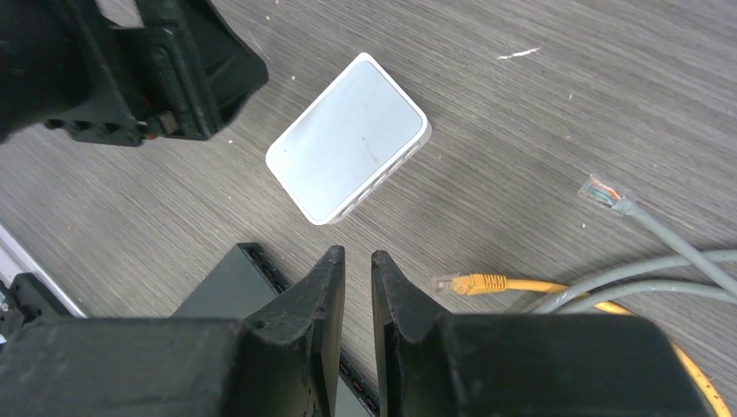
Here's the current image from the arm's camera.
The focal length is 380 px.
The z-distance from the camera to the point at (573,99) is 8.9 inches.
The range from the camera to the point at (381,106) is 9.5 inches.
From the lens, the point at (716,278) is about 7.7 inches away.
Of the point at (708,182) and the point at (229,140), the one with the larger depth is the point at (229,140).
